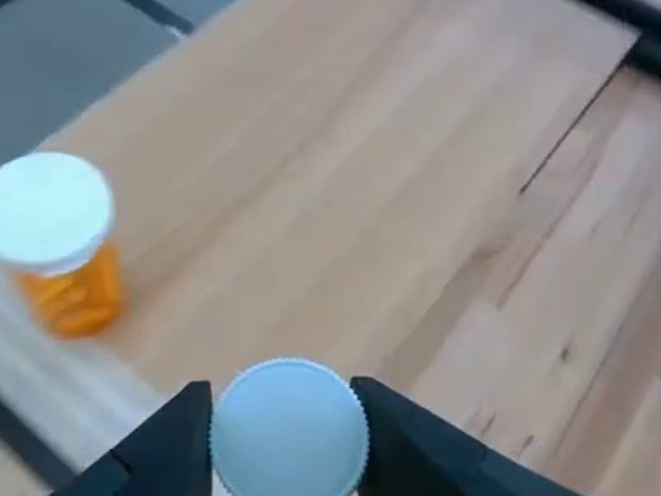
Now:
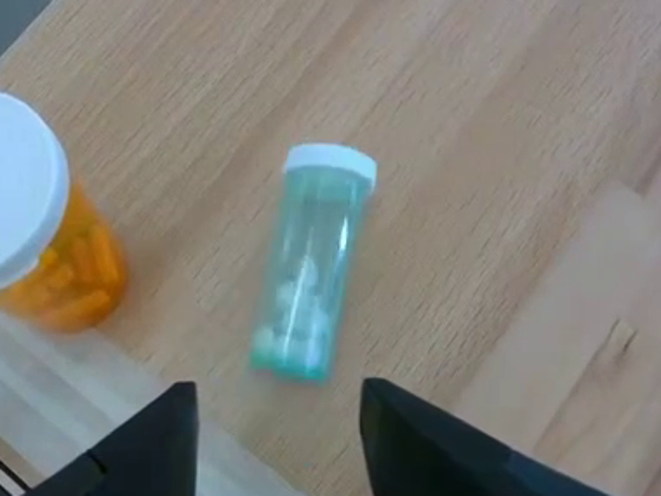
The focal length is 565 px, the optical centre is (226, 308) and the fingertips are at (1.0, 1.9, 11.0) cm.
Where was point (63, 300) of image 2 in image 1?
[76, 310]
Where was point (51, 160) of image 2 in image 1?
[104, 201]
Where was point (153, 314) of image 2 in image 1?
[141, 331]
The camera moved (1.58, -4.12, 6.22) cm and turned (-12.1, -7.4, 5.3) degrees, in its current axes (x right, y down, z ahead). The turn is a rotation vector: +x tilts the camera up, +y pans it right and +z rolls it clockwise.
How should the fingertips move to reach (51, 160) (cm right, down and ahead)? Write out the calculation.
Match in image 1: (104, 201)
Lens distortion: small
Without the rotation = (104, 201) rotated by (12.1, 7.4, -5.3) degrees = (158, 83)
Parallax in x = 158 - 51 = 107 px
Pixels from centre = 158 - 226 = -68 px
Depth = (focal length * move right - pixels from centre * move ahead) / parallax = (565 * 1.58 - (-68) * 6.22) / 107 = (892.7 - (-422.96)) / 107 = 1315.66 / 107 = 12.3 cm
Right of the camera = (x - centre x) * depth / focal length = (51 - 226) * 12.3 / 565 = -3.8 cm
Down from the camera = (y - centre y) * depth / focal length = (160 - 308) * 12.3 / 565 = -3.2 cm
Offset = (right, down, depth) - fingertips = (-3.8, -3.2, 12.3) - (1.0, 1.9, 11.0) = (-4.8, -5.1, 1.3) cm
Would closing now pinch that exact spot? no
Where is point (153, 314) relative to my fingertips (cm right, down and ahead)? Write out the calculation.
Match in image 1: (141, 331)
Lens distortion: small
Without the rotation = (141, 331) rotated by (12.1, 7.4, -5.3) degrees = (211, 216)
Parallax in y = 216 - 314 = -98 px
Pixels from centre = 216 - 308 = -92 px
Depth = (focal length * move down - pixels from centre * move ahead) / parallax = (565 * (-4.12) - (-92) * 6.22) / (-98) = (-2327.8 - (-572.24)) / (-98) = -1755.56 / (-98) = 17.9 cm
Right of the camera = (x - centre x) * depth / focal length = (153 - 226) * 17.9 / 565 = -2.3 cm
Down from the camera = (y - centre y) * depth / focal length = (314 - 308) * 17.9 / 565 = 0.2 cm
Offset = (right, down, depth) - fingertips = (-2.3, 0.2, 17.9) - (1.0, 1.9, 11.0) = (-3.3, -1.7, 6.9) cm
Would closing now pinch that exact spot? no
